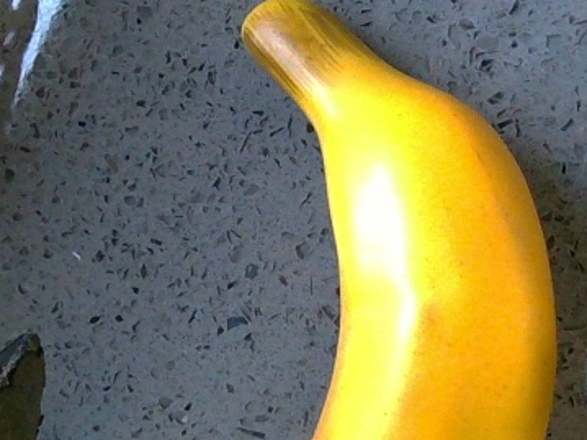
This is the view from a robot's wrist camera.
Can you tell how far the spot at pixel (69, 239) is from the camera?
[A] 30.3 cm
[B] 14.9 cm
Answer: B
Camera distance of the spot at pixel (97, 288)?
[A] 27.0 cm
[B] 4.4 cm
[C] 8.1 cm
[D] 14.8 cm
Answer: D
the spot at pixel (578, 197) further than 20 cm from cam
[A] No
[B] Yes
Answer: A
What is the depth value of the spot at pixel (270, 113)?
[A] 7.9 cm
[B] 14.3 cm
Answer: B
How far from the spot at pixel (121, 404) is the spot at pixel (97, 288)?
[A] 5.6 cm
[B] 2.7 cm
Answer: B
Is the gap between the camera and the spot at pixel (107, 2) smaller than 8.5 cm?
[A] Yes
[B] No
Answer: B
